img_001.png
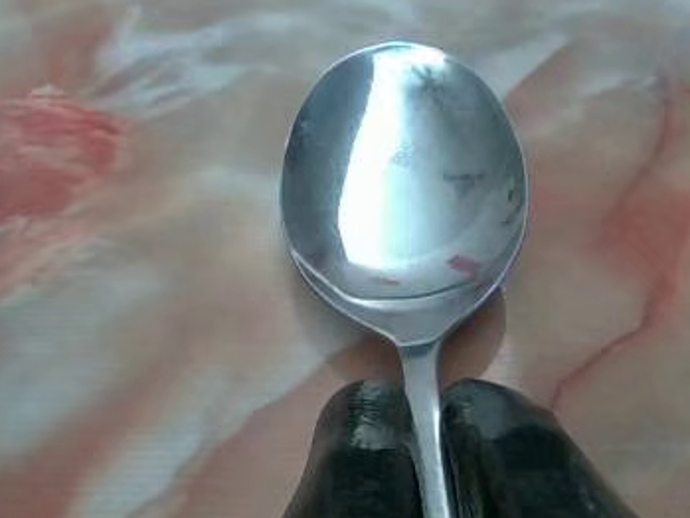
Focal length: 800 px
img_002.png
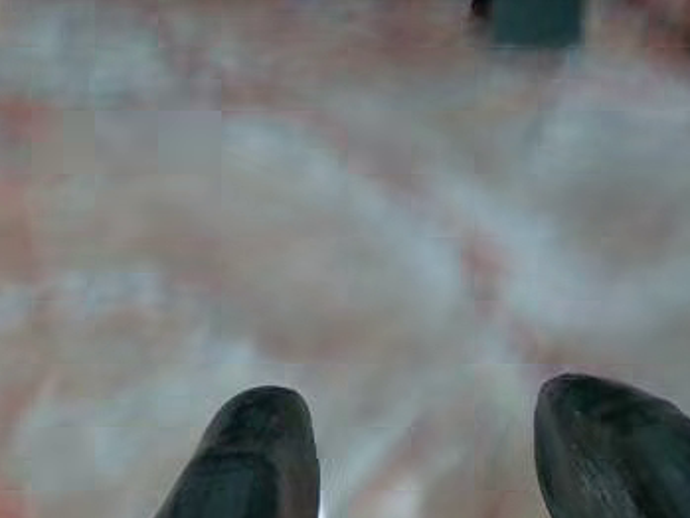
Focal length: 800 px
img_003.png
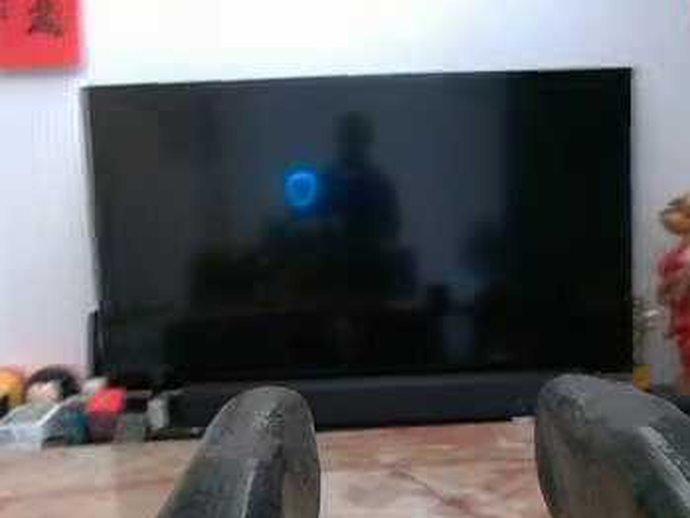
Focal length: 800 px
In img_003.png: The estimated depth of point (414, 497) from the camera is 0.635 m.
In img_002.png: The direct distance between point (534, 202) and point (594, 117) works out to 0.118 m.
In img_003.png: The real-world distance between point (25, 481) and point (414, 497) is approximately 0.390 m.
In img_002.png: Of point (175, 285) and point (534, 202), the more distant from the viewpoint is point (534, 202).
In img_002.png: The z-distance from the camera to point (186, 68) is 0.469 m.
